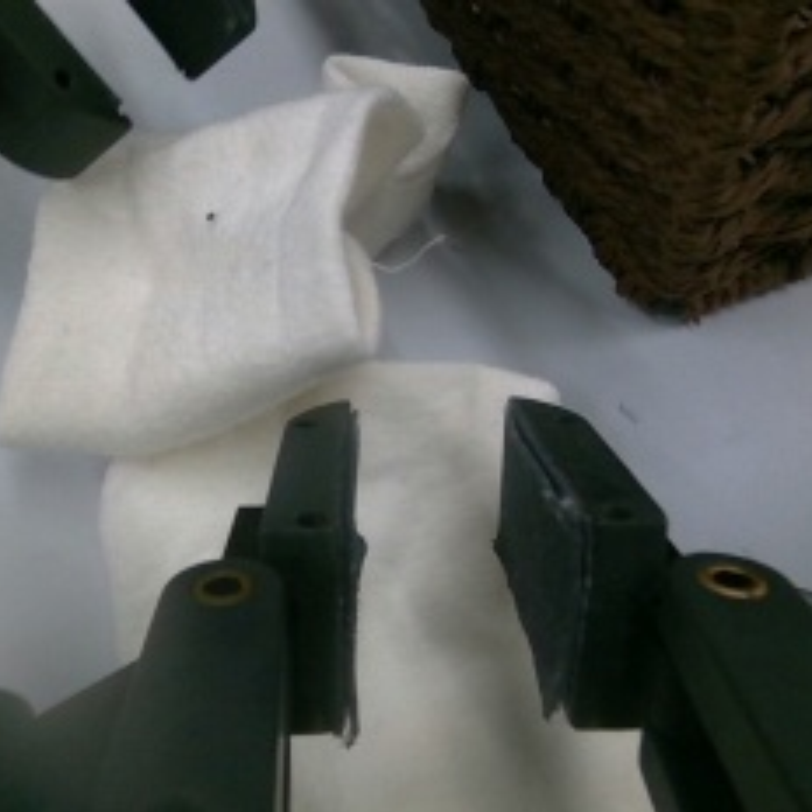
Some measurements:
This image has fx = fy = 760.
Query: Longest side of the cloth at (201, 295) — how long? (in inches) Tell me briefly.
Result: 3.3 inches, roughly.
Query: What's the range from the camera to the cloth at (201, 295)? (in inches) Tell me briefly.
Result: 4.7 inches from the camera.
